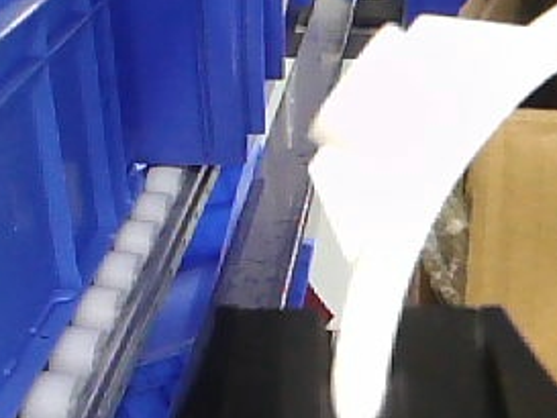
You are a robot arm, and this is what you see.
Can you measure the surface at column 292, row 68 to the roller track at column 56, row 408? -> 35.6 centimeters
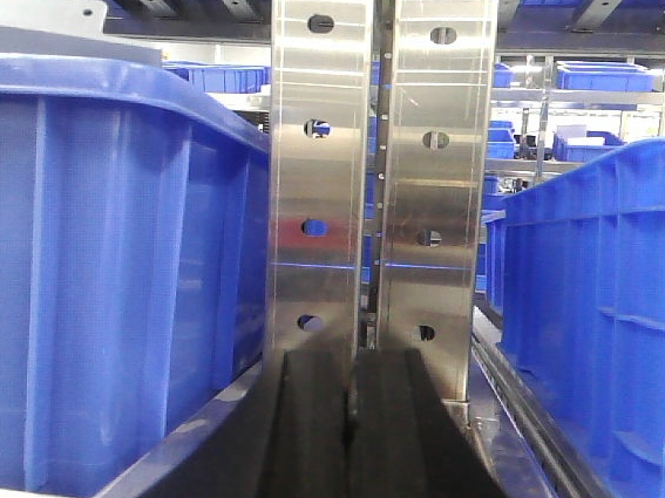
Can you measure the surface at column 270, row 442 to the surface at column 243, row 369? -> 31.6 centimeters
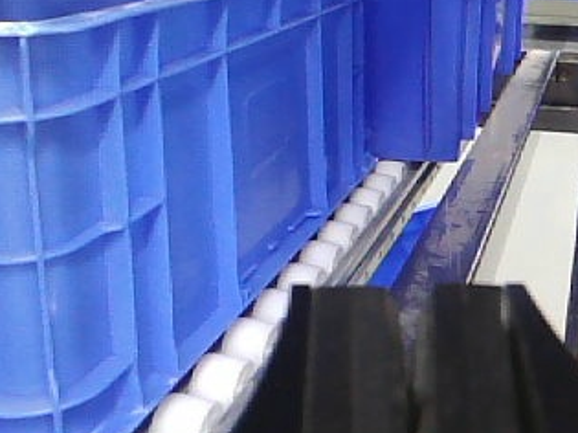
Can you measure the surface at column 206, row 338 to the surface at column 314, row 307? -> 31.8 centimeters
